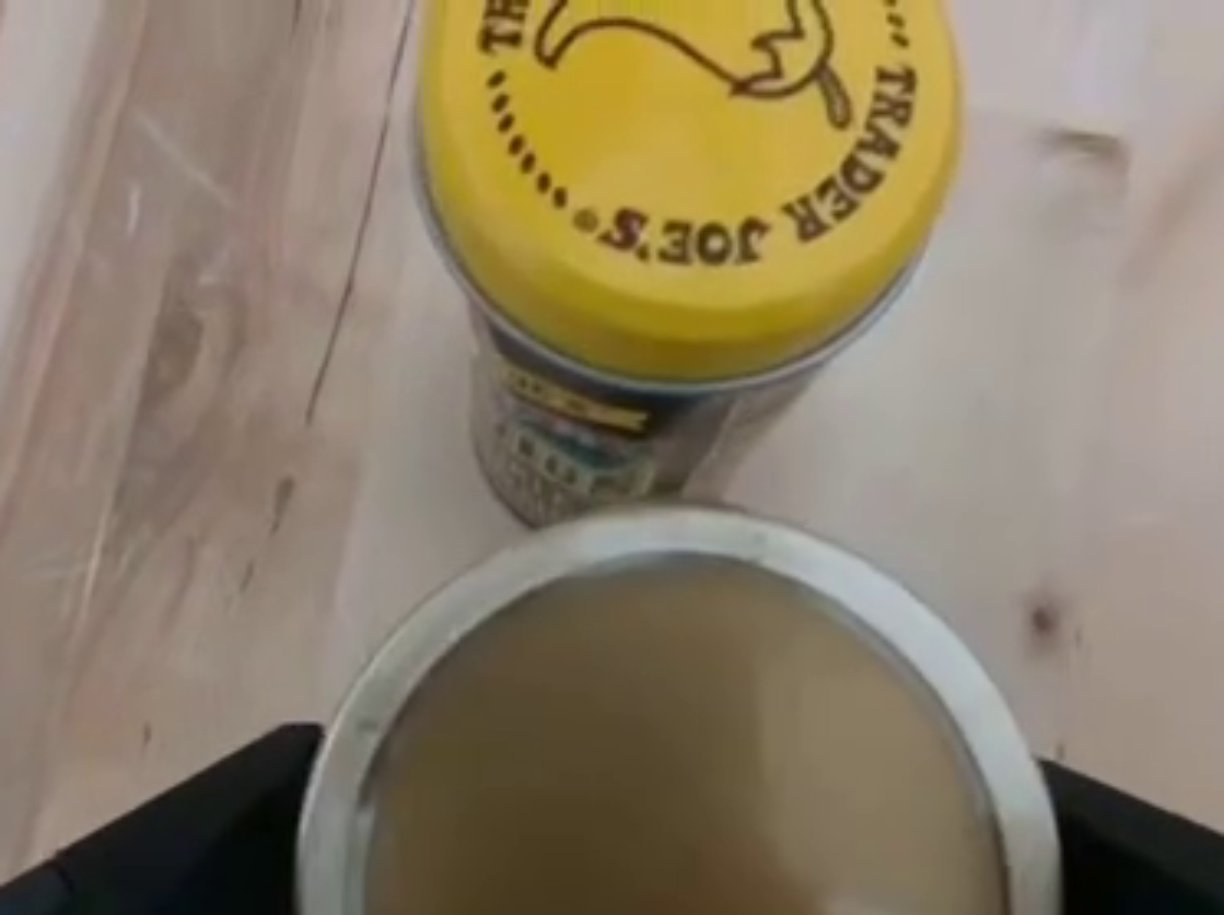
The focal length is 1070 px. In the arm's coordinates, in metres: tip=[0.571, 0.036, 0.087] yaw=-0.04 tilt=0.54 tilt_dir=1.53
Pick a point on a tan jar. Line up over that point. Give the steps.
Tan jar: pixel (677, 860)
Where the gripper would land: (650, 780)
Error right in the picture ~ -0.002 m
Error up in the picture ~ -0.006 m
Picture right, in the arm's axes = (cos(yaw), sin(yaw)) = (cos(-0.04), sin(-0.04)) = (0.999, -0.040)
Picture up, in the arm's axes = (-sin(yaw), cos(yaw)) = (0.040, 0.999)
Move = error right * picture right + error up * picture up = -0.002 * (0.999, -0.040) + (-0.006) * (0.040, 0.999) = (-0.002, -0.006) m
Target = tip + move = (0.571, 0.036) + (-0.002, -0.006) = (0.569, 0.030) m
Distance to move = sqrt((-0.002)**2 + (-0.006)**2) = 0.006 m
Lined up already (within 0.02 m)? 0.006 < 0.02, so yes
